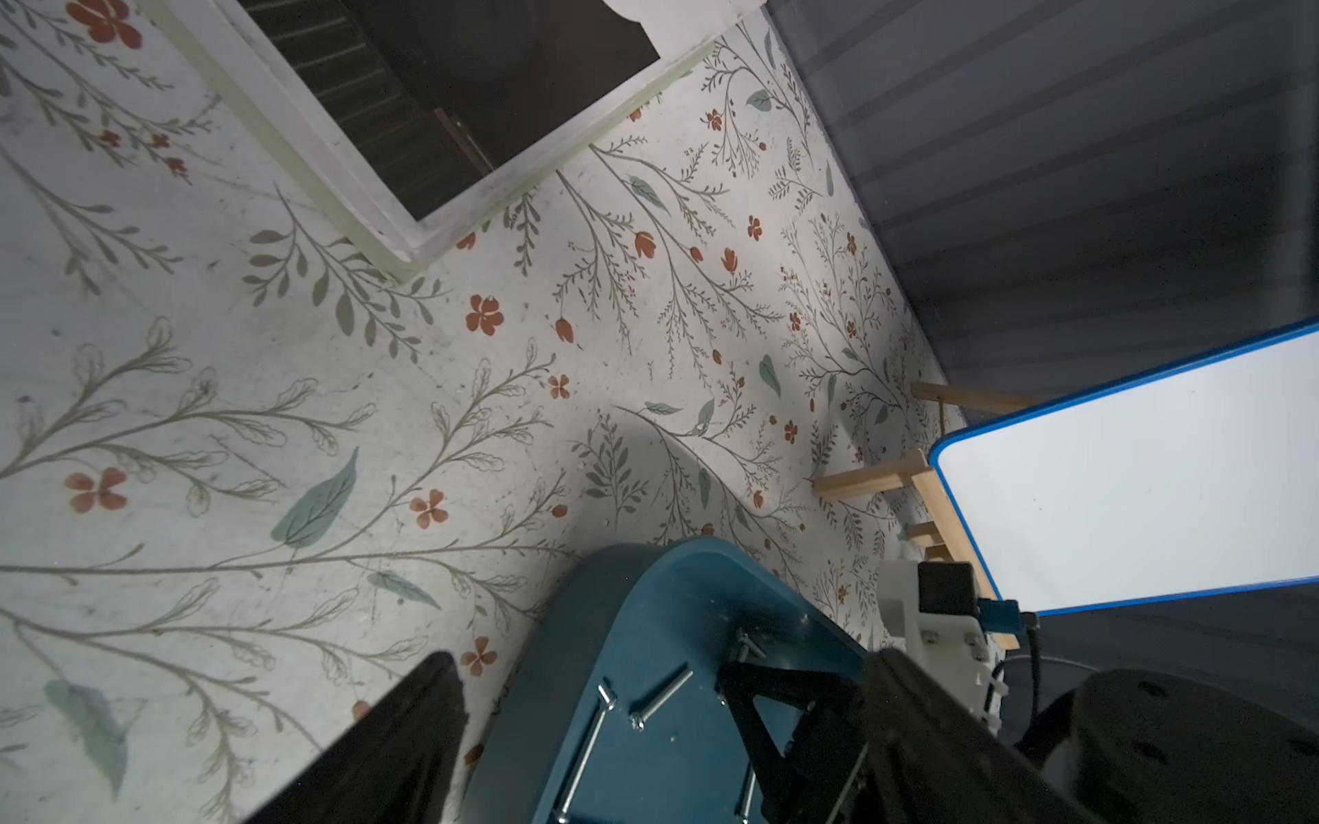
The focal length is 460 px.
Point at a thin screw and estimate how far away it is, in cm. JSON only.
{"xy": [643, 713], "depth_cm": 23.7}
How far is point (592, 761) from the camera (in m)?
0.218
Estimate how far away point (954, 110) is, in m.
0.386
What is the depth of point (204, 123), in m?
0.145
